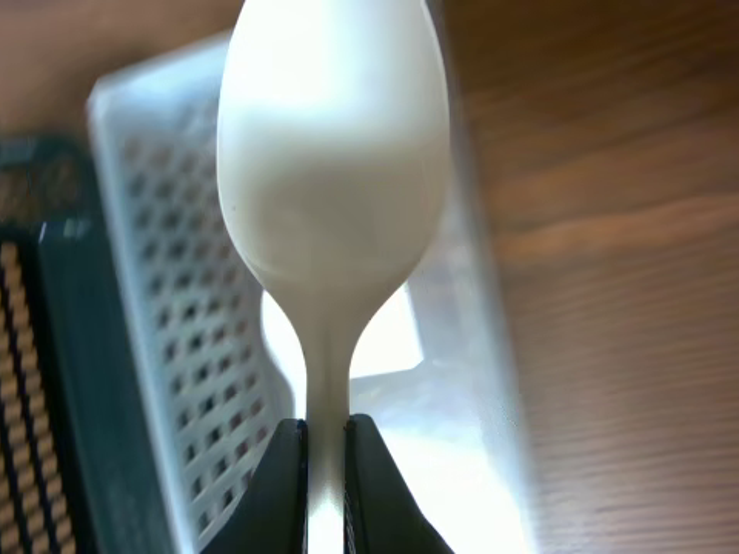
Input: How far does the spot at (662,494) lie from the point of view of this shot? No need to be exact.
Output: 0.23 meters.
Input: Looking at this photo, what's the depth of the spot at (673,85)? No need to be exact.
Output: 0.22 meters.
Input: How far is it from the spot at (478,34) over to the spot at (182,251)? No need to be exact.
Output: 0.17 meters.
